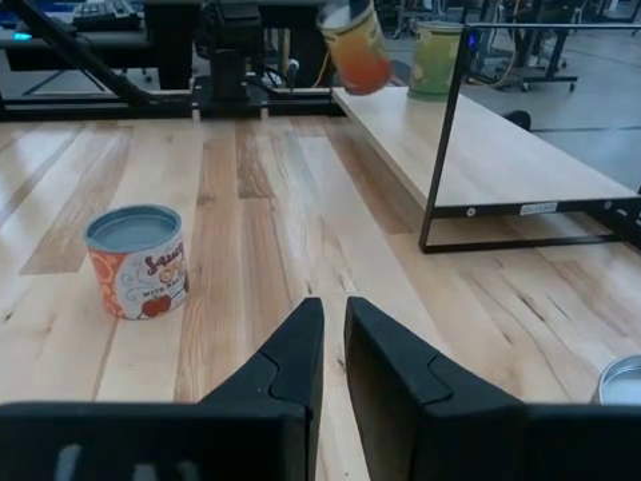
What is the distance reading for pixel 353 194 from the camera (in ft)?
1.609

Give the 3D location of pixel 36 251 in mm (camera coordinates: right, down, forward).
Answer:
(-258, 10, 370)

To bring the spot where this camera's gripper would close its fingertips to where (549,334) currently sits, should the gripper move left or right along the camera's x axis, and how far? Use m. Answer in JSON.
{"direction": "right", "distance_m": 0.159}

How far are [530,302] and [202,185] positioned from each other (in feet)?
1.176

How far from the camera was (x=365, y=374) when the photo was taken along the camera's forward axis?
0.292 feet

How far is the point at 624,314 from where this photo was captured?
33.8 centimetres

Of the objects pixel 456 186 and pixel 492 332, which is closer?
pixel 492 332

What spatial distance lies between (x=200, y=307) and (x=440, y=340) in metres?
0.175

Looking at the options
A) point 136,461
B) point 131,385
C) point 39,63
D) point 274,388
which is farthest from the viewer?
point 39,63

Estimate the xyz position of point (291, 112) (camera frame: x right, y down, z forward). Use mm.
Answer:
(-51, -220, 741)

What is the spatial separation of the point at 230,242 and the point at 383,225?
0.153 m

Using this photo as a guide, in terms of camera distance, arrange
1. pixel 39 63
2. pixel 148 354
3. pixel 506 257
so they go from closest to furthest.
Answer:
1. pixel 148 354
2. pixel 506 257
3. pixel 39 63

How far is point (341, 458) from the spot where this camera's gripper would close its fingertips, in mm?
150

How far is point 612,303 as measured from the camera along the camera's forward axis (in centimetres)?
34.8

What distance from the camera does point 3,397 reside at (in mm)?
241

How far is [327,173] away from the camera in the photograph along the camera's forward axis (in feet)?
1.769

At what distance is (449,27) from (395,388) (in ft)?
2.134

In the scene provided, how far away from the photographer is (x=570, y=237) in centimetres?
43.6

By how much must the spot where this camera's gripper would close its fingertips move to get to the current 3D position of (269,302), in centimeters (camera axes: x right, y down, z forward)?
(-4.3, 2.9, 21.8)

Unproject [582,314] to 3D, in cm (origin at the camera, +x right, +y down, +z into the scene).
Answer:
(19.8, 5.6, 33.5)

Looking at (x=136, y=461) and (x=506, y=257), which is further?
(x=506, y=257)

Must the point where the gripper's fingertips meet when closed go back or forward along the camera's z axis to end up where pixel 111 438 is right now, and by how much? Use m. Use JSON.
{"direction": "back", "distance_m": 0.077}

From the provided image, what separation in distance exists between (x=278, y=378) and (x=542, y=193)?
406 mm

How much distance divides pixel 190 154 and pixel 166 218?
0.288 m

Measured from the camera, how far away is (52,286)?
1.083 feet

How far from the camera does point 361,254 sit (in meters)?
0.389

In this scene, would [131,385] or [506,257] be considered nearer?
[131,385]
